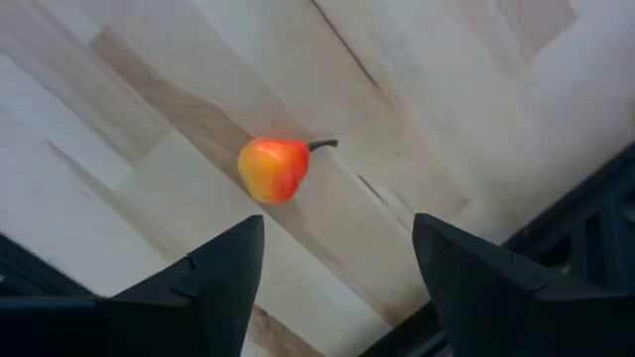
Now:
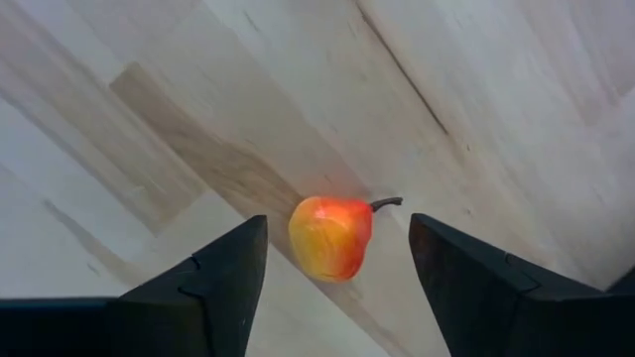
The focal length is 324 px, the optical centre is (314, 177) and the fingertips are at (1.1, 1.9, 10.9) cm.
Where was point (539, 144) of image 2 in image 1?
[460, 97]
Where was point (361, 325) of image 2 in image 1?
[309, 249]
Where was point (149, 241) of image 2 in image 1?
[130, 173]
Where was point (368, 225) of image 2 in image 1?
[305, 161]
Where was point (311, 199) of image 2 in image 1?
[257, 140]
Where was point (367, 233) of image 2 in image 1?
[304, 167]
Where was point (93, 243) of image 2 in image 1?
[85, 174]
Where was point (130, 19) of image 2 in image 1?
out of view
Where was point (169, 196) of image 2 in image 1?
[143, 136]
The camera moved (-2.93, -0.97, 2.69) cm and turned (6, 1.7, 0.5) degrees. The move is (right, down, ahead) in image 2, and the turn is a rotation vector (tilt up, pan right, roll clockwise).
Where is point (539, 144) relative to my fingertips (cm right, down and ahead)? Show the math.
Match in image 1: (460, 97)
Lens distortion: small
Without the rotation = (460, 97) rotated by (-6, -1.7, -0.5) degrees = (445, 132)
Shift in x = 445 − 539 = -94 px
Pixels from centre = 445 − 314 = 131 px
Depth = (focal length × move right − pixels from centre × move ahead) / shift = (324 × (-2.93) − 131 × 2.69) / (-94) = (-949.32 − 352.39) / (-94) = -1301.71 / (-94) = 13.8 cm
Right of the camera = (x − centre x) × depth / focal length = (539 − 314) × 13.8 / 324 = 9.6 cm
Down from the camera = (y − centre y) × depth / focal length = (144 − 177) × 13.8 / 324 = -1.4 cm
Offset = (right, down, depth) − fingertips = (9.6, -1.4, 13.8) − (1.1, 1.9, 10.9) = (8.5, -3.3, 2.9) cm
Would closing now pinch that exact spot? no
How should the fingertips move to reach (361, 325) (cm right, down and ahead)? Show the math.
Match in image 1: (309, 249)
Lens distortion: small
Without the rotation = (309, 249) rotated by (-6, -1.7, -0.5) degrees = (300, 286)
Shift in x = 300 − 361 = -61 px
Pixels from centre = 300 − 314 = -14 px
Depth = (focal length × move right − pixels from centre × move ahead) / shift = (324 × (-2.93) − (-14) × 2.69) / (-61) = (-949.32 − (-37.66)) / (-61) = -911.66 / (-61) = 14.9 cm
Right of the camera = (x − centre x) × depth / focal length = (361 − 314) × 14.9 / 324 = 2.2 cm
Down from the camera = (y − centre y) × depth / focal length = (325 − 177) × 14.9 / 324 = 6.8 cm
Offset = (right, down, depth) − fingertips = (2.2, 6.8, 14.9) − (1.1, 1.9, 10.9) = (1.1, 4.9, 4.0) cm
Would closing now pinch that exact spot? no
